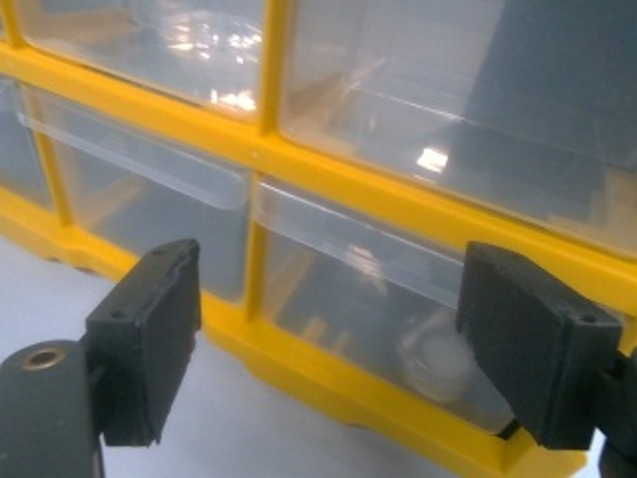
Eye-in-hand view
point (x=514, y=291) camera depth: 3 in
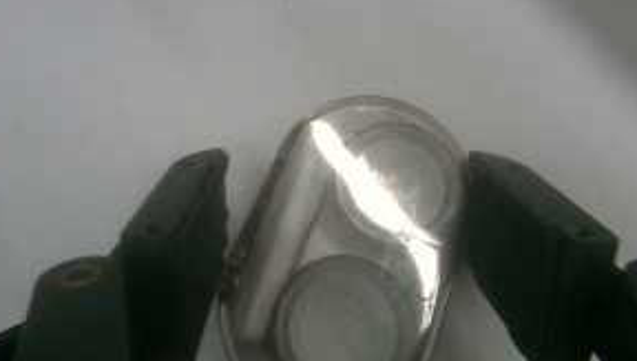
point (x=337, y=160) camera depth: 4 in
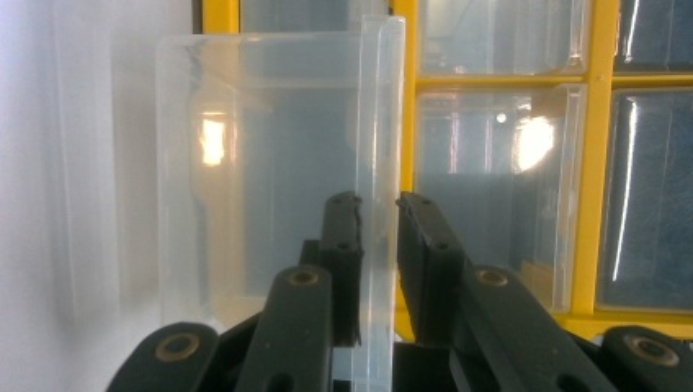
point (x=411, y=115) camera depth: 7 in
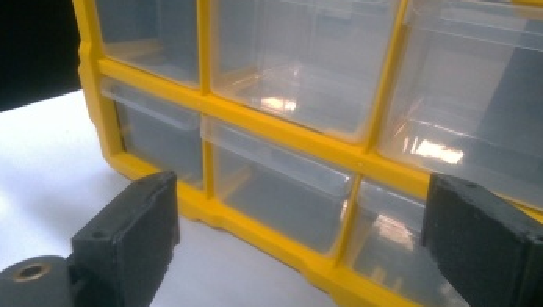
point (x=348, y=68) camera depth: 7 in
